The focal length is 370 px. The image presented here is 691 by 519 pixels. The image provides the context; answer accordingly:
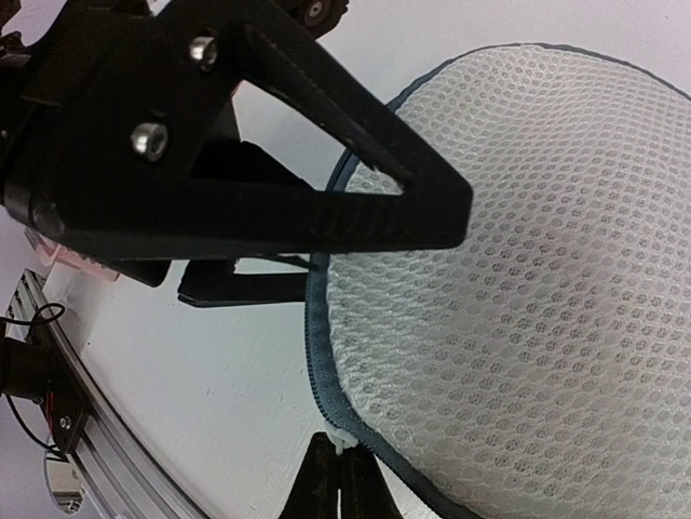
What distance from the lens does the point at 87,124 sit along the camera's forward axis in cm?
5.3

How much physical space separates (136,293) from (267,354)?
0.175 metres

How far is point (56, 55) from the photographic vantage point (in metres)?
0.051

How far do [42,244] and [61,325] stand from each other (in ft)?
0.422

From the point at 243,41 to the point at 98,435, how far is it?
1.172ft

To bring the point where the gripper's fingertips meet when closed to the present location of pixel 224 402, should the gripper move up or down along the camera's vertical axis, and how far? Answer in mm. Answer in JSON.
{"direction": "down", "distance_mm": 53}

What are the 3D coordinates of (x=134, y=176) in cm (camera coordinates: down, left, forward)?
(-1.4, 3.5, 5.6)

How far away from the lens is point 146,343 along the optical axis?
30.3 centimetres

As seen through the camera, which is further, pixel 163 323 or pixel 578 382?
pixel 163 323

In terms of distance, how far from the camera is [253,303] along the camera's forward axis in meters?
0.128

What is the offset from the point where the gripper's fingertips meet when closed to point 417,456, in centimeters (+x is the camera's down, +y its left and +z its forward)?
(-0.9, -1.7, -2.2)

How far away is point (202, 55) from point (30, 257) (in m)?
0.552

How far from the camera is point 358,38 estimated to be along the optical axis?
363mm

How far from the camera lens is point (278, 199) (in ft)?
0.220

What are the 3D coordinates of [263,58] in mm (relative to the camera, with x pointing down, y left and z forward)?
(-42, 16, 69)

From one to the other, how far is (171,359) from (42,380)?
18.4cm

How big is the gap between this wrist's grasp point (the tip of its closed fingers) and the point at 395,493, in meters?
0.128

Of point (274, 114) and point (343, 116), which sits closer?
point (343, 116)

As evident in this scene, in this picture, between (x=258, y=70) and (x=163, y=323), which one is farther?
(x=163, y=323)

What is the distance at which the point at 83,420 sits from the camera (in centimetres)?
28.0

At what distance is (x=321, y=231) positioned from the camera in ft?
0.230

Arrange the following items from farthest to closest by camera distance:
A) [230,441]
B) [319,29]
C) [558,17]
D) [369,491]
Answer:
[558,17] > [230,441] > [319,29] > [369,491]

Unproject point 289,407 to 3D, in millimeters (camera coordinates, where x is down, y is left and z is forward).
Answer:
(97, 32, 232)

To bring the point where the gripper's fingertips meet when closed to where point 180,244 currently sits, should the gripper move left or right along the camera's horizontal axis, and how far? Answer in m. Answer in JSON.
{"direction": "left", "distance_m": 0.028}

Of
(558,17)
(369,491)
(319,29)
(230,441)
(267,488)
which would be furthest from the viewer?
(558,17)

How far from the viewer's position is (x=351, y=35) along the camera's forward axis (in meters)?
0.371

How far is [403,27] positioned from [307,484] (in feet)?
1.360
